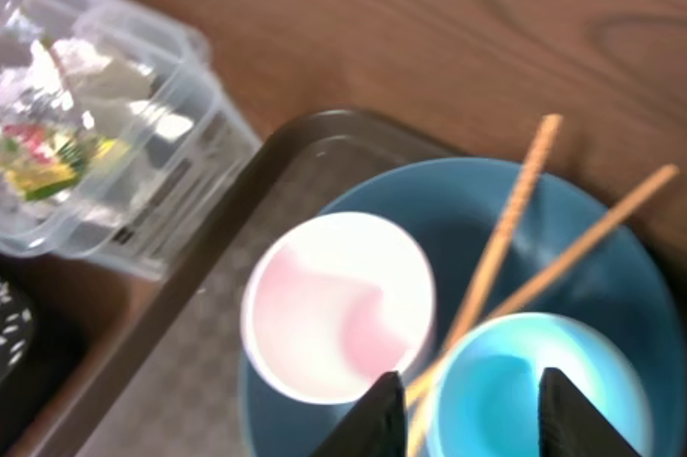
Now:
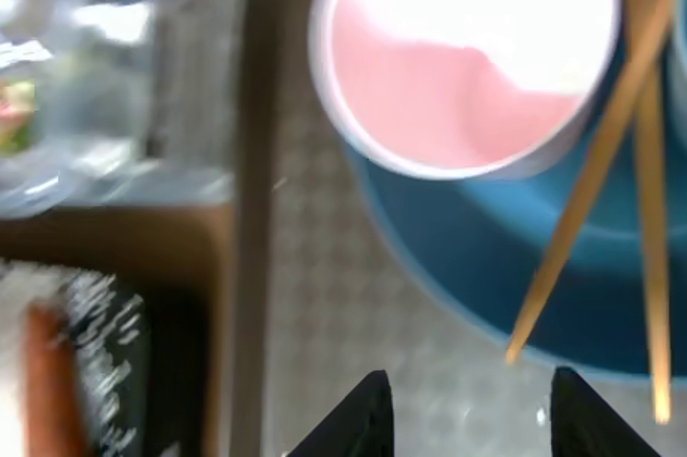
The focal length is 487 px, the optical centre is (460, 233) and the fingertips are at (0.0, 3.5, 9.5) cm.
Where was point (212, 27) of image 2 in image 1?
[220, 171]
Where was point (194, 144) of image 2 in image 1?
[154, 242]
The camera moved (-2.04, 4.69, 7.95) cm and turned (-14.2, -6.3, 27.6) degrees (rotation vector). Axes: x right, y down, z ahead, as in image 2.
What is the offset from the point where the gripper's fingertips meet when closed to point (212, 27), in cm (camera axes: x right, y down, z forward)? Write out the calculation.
Same point in image 1: (220, 171)
Lens distortion: small
Corrected for the turn = (220, 171) rotated by (14.2, 6.3, -27.6) degrees = (246, 161)
Shift in y = 161 − 27 = 134 px
Pixels from centre = 161 − 233 = -72 px
Depth = (focal length × move down − pixels from centre × move ahead) ÷ shift = (487 × 4.69 − (-72) × 7.95) ÷ 134 = (2284.03 − (-572.4)) ÷ 134 = 2856.43 ÷ 134 = 21.3 cm
Right of the camera = (x − centre x) × depth ÷ focal length = (212 − 460) × 21.3 ÷ 487 = -10.8 cm
Down from the camera = (y − centre y) × depth ÷ focal length = (27 − 233) × 21.3 ÷ 487 = -9.0 cm
Offset = (right, down, depth) − fingertips = (-10.8, -9.0, 21.3) − (0.0, 3.5, 9.5) = (-10.8, -12.5, 11.8) cm
Between the fingers? no
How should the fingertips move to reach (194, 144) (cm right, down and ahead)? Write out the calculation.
Same point in image 1: (154, 242)
Lens distortion: small
Corrected for the turn = (154, 242) rotated by (14.2, 6.3, -27.6) degrees = (233, 248)
Shift in y = 248 − 144 = 104 px
Pixels from centre = 248 − 233 = 15 px
Depth = (focal length × move down − pixels from centre × move ahead) ÷ shift = (487 × 4.69 − 15 × 7.95) ÷ 104 = (2284.03 − 119.25) ÷ 104 = 2164.78 ÷ 104 = 20.8 cm
Right of the camera = (x − centre x) × depth ÷ focal length = (194 − 460) × 20.8 ÷ 487 = -11.4 cm
Down from the camera = (y − centre y) × depth ÷ focal length = (144 − 233) × 20.8 ÷ 487 = -3.8 cm
Offset = (right, down, depth) − fingertips = (-11.4, -3.8, 20.8) − (0.0, 3.5, 9.5) = (-11.4, -7.3, 11.3) cm
Between the fingers? no
